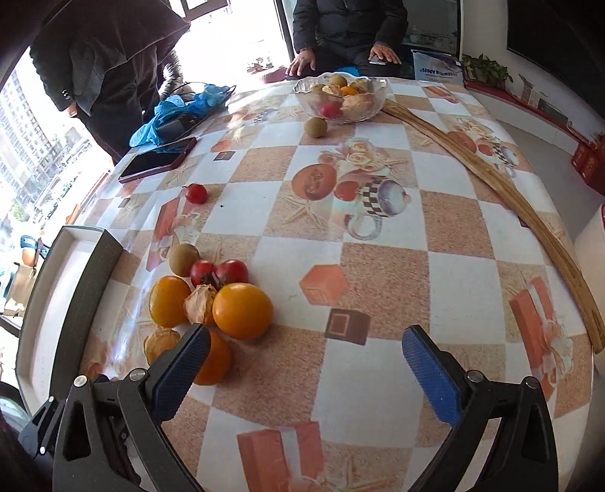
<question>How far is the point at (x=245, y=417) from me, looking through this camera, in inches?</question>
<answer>4.5 in, roughly.</answer>
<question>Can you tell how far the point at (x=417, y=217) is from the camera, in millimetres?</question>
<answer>Its depth is about 168 mm.</answer>
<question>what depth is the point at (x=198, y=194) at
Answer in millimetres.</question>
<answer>It's roughly 208 mm from the lens.</answer>
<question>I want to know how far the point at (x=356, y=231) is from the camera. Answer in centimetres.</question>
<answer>I'd estimate 17.0 cm.</answer>
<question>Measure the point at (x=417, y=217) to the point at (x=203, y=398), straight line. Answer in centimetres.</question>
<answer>Looks like 20.3 cm.</answer>
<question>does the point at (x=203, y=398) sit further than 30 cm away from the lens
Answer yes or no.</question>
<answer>no</answer>
